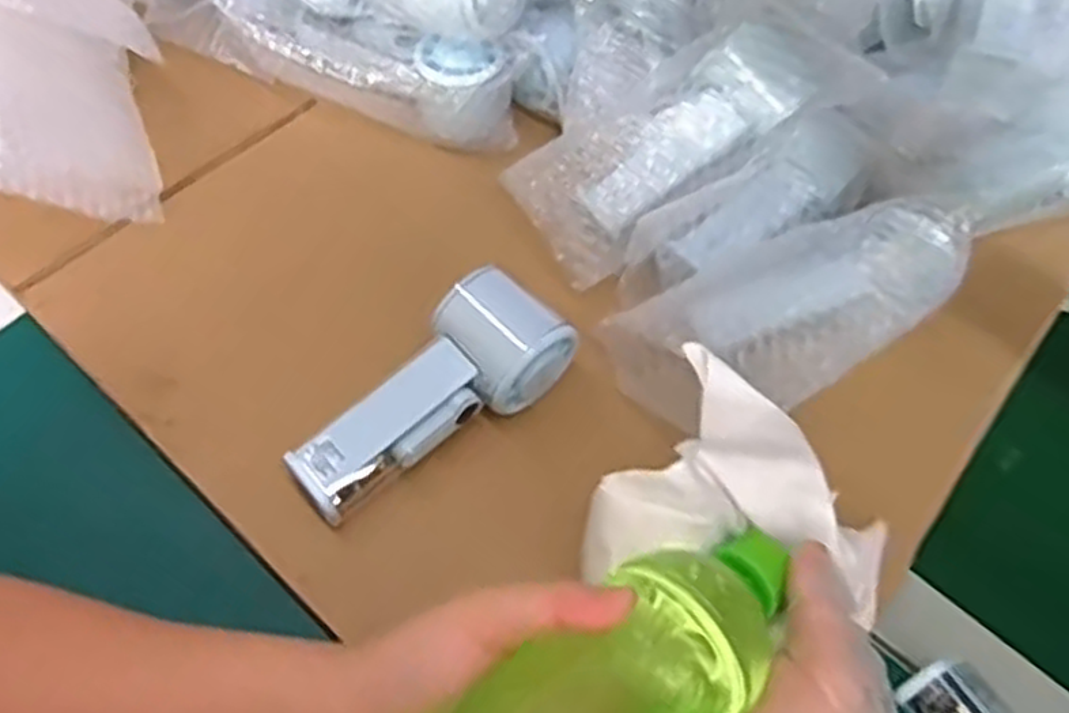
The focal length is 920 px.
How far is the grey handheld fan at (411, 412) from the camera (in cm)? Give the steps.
Endpoints: (541, 302), (324, 520)
Real size ≈ 15.5 cm
Size in the image = √((541 - 324)² + (520 - 302)²) = 308 px
Depth = focal length × real size / size in the image = 920 × 15.5 / 308 = 46.3 cm
